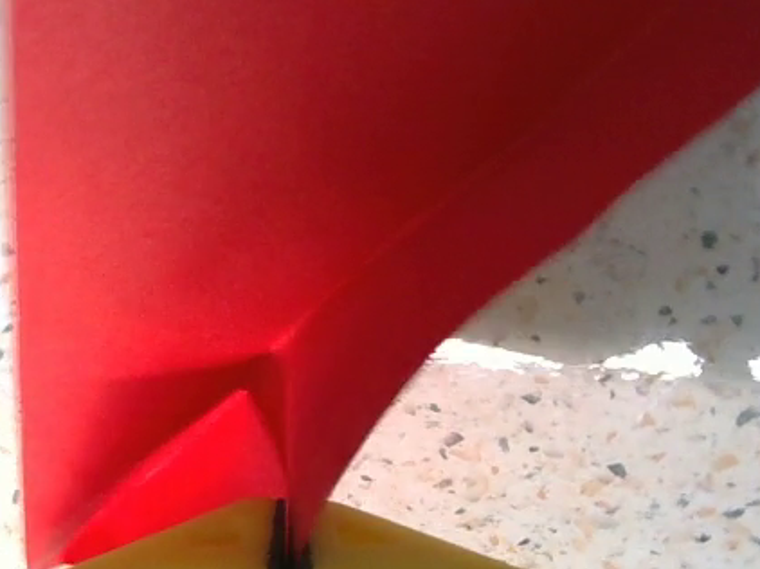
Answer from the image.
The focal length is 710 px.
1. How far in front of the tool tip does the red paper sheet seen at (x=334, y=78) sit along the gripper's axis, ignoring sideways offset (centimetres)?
3.5 cm
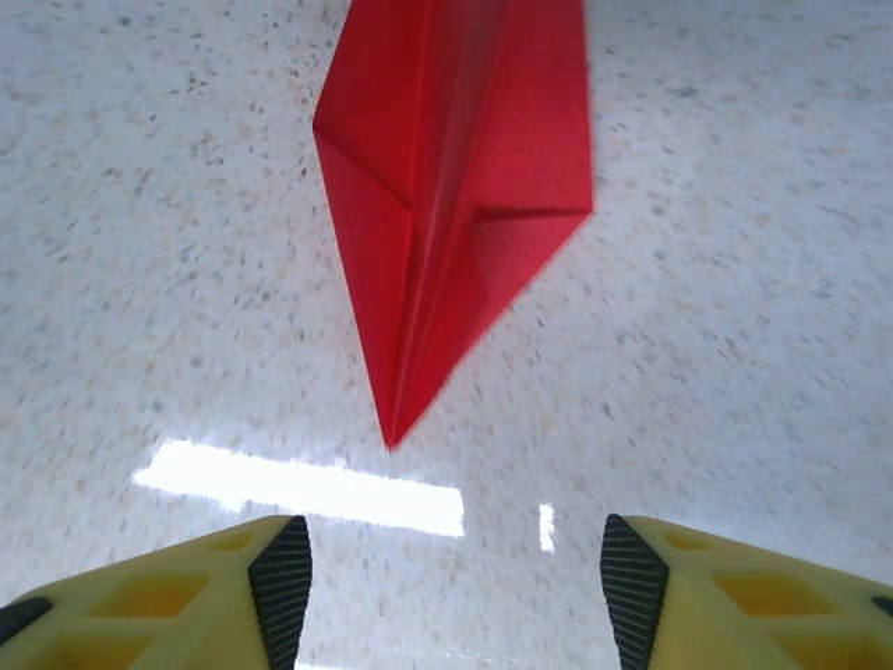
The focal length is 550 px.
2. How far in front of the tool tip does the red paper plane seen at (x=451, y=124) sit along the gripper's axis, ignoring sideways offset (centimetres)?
14.6 cm
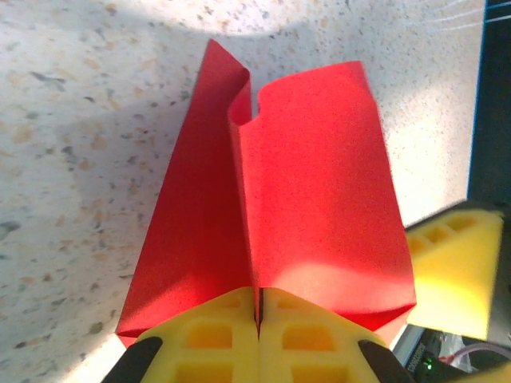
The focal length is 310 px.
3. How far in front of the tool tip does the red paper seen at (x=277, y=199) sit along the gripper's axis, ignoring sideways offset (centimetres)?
3.7 cm
